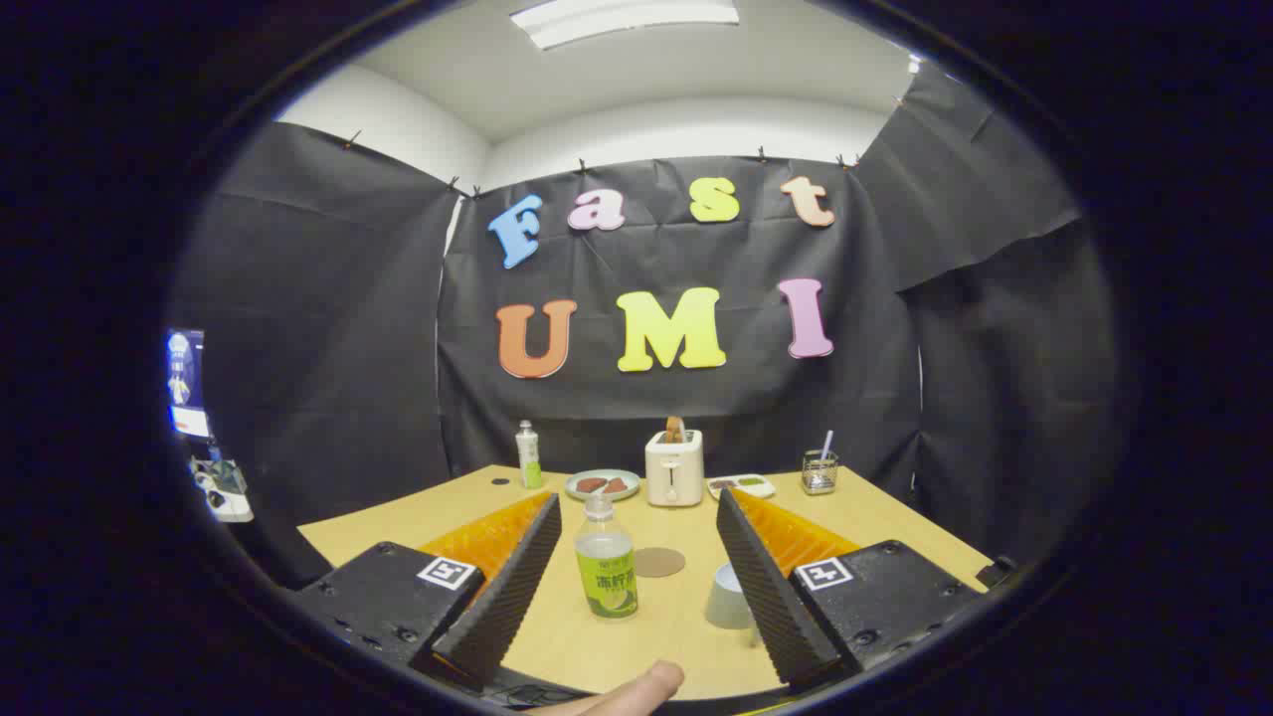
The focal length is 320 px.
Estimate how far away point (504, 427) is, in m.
1.005
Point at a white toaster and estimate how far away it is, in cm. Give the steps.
Pixel: (673, 465)
Edges: (645, 467), (703, 467)
Size in pixels = 703 − 645 = 58 px
Real size ≈ 12.7 cm
Distance = focal length × real size ÷ size in pixels = 320 × 12.7 ÷ 58 = 70.1 cm
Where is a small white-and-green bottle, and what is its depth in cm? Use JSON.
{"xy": [528, 454], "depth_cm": 75.9}
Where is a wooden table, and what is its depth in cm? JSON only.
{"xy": [875, 517], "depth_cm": 43.5}
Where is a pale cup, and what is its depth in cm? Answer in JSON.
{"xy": [728, 598], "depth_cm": 23.0}
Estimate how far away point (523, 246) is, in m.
1.098
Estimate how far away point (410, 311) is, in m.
0.935
